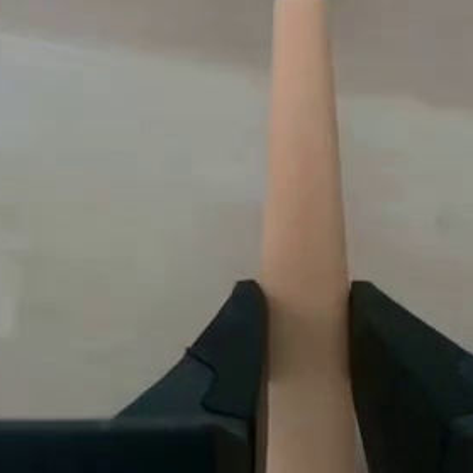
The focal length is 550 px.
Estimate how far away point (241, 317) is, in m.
0.087
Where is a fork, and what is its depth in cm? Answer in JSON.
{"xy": [300, 158], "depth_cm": 10.3}
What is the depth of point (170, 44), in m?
0.152
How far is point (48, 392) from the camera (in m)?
0.163
